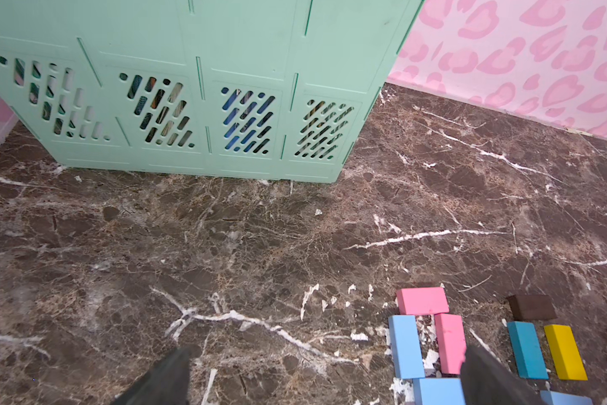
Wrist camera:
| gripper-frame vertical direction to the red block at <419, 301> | down |
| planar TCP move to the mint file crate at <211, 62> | 95 mm left; 78 mm up |
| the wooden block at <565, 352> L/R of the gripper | right |
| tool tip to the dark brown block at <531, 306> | 413 mm |
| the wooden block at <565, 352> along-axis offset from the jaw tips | 178 mm |
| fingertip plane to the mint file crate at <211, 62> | 194 mm |
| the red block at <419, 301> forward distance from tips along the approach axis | 193 mm |
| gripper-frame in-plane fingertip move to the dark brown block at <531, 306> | 280 mm right; 206 mm down |
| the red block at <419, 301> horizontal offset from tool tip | 111 mm right |
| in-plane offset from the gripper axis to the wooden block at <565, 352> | 304 mm right; 236 mm down |
